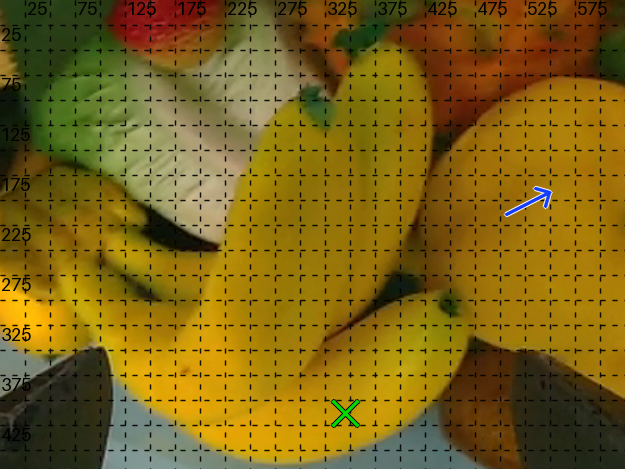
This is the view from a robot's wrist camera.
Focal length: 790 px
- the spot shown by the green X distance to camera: 21.6 cm
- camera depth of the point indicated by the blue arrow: 19.0 cm
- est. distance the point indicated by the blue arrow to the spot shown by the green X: 8.1 cm
